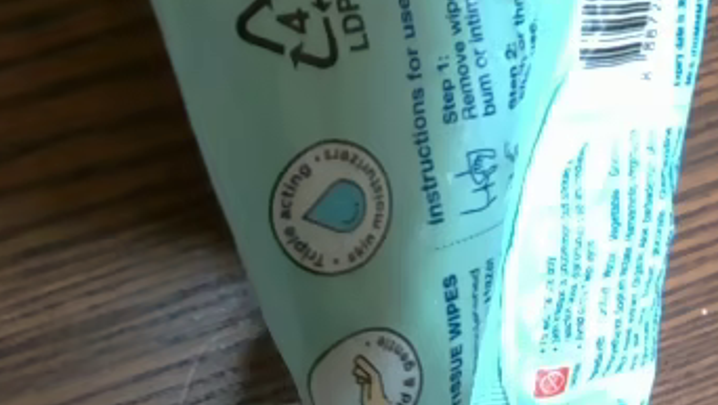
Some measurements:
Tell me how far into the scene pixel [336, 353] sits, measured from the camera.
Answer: 3.0 in
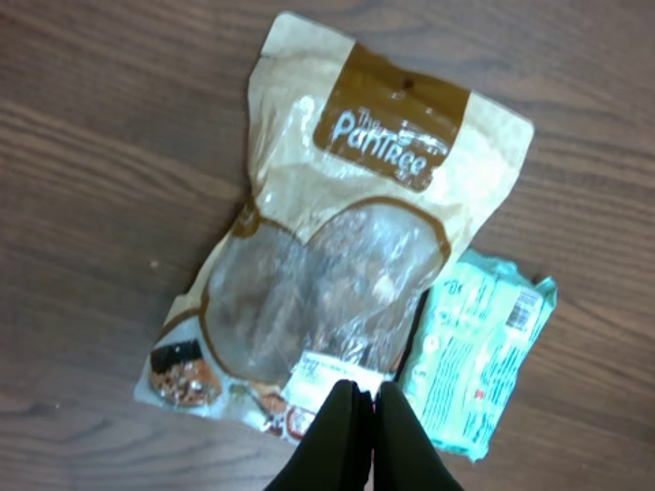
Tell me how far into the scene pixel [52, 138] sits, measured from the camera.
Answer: 9.7 in
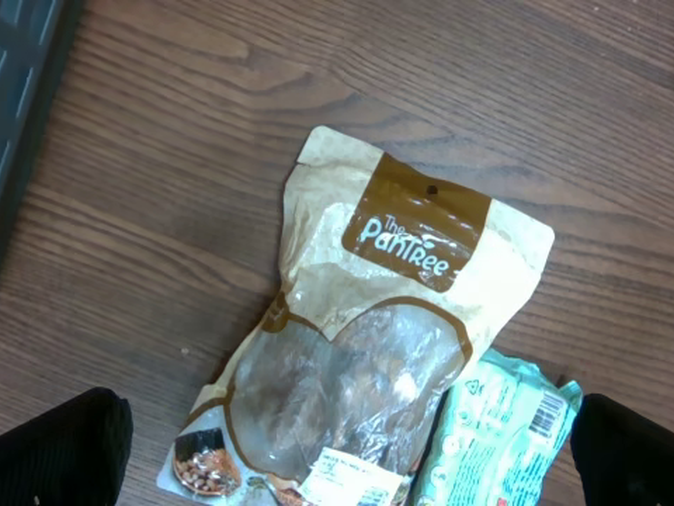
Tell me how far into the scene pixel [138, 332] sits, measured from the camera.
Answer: 10.8 in
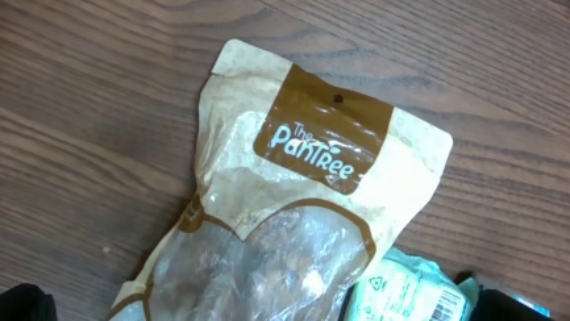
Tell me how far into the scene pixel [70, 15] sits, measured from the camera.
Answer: 10.1 in
